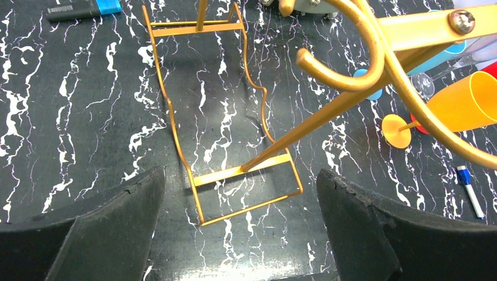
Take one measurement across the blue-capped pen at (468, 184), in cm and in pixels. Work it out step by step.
Physical span ≈ 11.2 cm
Endpoints: (460, 166), (483, 218)
Span in the image = sqrt((483 - 460)^2 + (218 - 166)^2) = 57 px
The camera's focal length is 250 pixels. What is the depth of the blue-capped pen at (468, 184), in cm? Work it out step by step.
Distance from the camera = focal length * physical span / span in the image = 250 * 11.2 / 57 = 49.1 cm
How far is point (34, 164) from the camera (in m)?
0.319
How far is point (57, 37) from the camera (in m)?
0.374
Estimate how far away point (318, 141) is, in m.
0.458
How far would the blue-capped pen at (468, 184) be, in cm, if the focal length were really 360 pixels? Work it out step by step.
Distance from the camera = focal length * physical span / span in the image = 360 * 11.2 / 57 = 70.7 cm
